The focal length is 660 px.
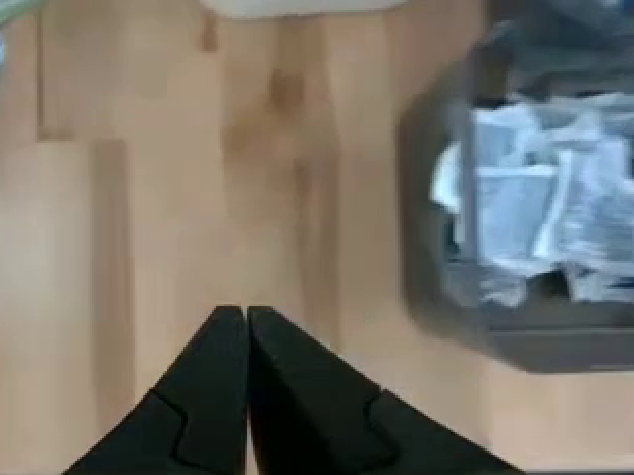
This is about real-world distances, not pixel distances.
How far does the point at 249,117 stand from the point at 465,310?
5.29 inches

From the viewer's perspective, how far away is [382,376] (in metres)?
0.337

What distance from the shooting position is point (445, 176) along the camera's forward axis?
296 mm

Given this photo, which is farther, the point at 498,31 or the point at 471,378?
the point at 471,378

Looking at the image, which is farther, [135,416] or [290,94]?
[290,94]

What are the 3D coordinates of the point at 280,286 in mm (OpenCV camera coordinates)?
(-19, 24, 324)

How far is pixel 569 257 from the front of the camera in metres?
0.313

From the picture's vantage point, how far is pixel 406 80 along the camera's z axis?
0.354 metres

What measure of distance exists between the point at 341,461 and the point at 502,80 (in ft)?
1.049

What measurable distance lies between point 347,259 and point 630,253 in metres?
0.121

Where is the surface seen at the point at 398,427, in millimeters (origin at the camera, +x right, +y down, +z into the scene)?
(8, 19, 68)

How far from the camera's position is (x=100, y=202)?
11.77 inches

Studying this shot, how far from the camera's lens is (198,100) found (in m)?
0.318

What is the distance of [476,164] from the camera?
286 mm

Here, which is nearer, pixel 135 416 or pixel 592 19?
pixel 135 416

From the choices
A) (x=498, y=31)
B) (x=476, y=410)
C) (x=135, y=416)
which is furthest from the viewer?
(x=476, y=410)

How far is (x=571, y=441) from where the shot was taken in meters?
0.366

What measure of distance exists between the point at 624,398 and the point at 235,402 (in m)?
0.355

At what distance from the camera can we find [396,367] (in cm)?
33.9

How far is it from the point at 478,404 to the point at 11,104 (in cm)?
27.2

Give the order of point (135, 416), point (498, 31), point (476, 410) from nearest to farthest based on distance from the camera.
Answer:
point (135, 416), point (498, 31), point (476, 410)

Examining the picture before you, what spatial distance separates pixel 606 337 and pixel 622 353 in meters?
0.013

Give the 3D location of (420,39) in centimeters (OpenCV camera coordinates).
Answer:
(5.2, -10.3, 35.8)
